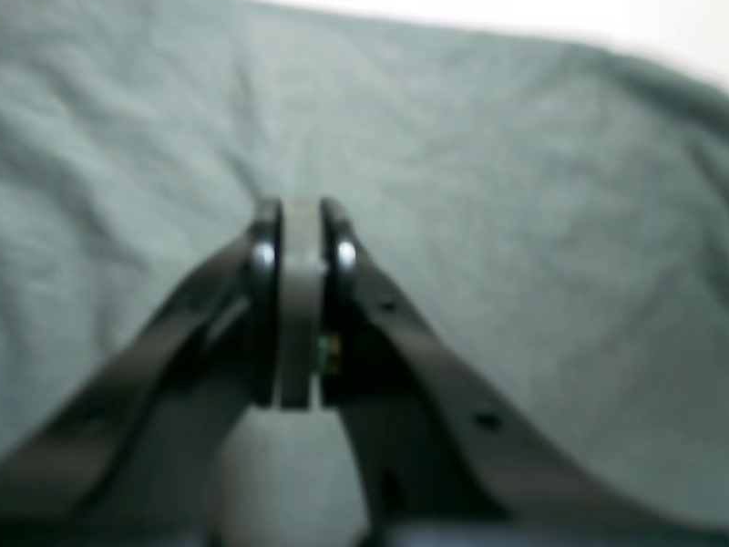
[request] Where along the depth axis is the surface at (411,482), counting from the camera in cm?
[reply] I'd say 7.3 centimeters.
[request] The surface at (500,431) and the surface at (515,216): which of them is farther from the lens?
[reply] the surface at (515,216)
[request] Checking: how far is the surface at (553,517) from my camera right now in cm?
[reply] I'd estimate 5.3 centimeters.
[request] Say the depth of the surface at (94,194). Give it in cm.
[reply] Its depth is about 18.6 centimeters.
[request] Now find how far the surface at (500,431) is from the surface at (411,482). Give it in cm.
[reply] About 1.7 centimeters.
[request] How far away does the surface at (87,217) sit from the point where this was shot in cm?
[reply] About 18.4 centimeters from the camera.
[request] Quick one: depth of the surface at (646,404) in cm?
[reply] The camera is 24.8 centimeters from the surface at (646,404).
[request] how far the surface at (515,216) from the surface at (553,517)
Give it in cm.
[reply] Somewhere around 21.0 centimeters.
